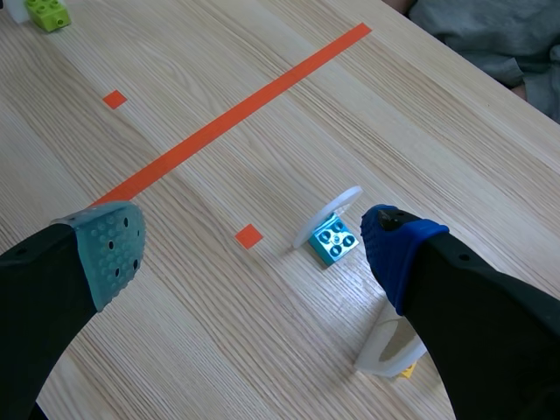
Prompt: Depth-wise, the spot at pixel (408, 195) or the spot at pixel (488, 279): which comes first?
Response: The spot at pixel (488, 279).

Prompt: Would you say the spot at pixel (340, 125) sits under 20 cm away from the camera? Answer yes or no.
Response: No.

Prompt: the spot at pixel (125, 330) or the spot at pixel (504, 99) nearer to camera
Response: The spot at pixel (125, 330).

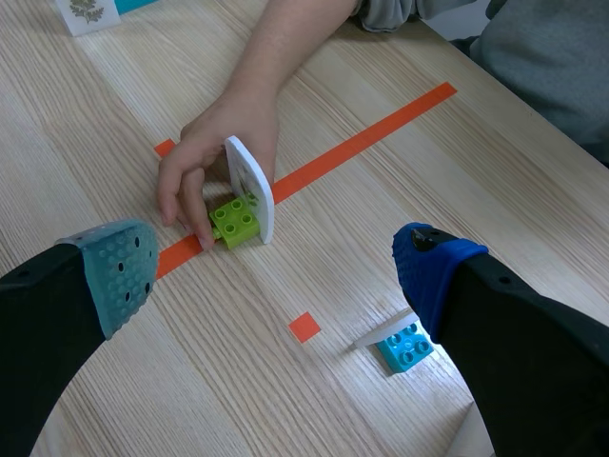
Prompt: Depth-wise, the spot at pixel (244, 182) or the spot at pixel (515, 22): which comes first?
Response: The spot at pixel (244, 182).

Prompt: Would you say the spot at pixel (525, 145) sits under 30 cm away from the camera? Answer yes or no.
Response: No.

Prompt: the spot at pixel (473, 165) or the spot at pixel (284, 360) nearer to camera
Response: The spot at pixel (284, 360).

